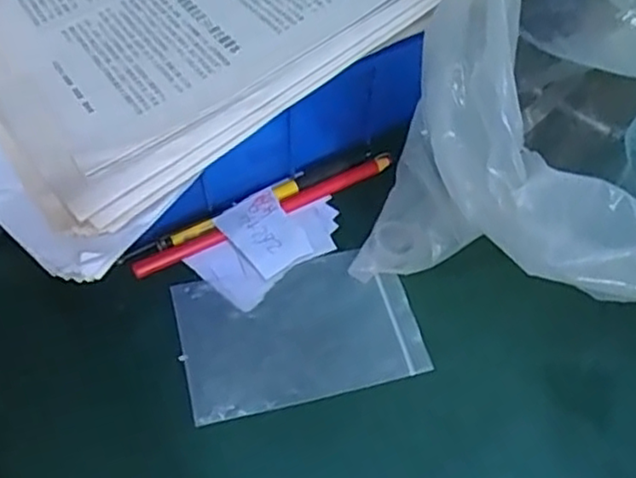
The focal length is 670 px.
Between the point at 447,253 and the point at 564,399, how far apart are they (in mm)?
96

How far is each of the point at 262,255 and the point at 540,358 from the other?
15.9cm

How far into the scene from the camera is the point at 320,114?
1.211ft

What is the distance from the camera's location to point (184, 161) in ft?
0.91

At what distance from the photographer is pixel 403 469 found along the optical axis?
0.32 m

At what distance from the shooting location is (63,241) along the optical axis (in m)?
0.27

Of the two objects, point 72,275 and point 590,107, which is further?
point 590,107

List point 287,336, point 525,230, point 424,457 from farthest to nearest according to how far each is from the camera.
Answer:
point 287,336
point 424,457
point 525,230

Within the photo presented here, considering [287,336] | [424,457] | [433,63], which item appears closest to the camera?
[433,63]

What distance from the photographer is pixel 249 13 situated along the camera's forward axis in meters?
0.32

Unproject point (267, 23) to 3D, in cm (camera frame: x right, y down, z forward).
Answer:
(-2.4, -10.2, 31.7)

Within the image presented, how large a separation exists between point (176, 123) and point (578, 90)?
243 millimetres

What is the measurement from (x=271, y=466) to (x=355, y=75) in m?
0.20

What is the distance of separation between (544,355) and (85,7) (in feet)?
0.98

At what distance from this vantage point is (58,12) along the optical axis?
344 millimetres

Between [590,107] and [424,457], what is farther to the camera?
[590,107]

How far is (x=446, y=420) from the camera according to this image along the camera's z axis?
0.33 meters

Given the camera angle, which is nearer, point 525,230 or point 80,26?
point 525,230

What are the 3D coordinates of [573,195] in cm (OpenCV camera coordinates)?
(10.1, -1.7, 26.4)

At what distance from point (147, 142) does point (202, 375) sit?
12.6 cm

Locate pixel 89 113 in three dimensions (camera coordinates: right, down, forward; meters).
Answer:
(-0.104, -0.057, 0.305)

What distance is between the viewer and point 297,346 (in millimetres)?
355

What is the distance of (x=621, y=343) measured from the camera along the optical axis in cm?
35.7
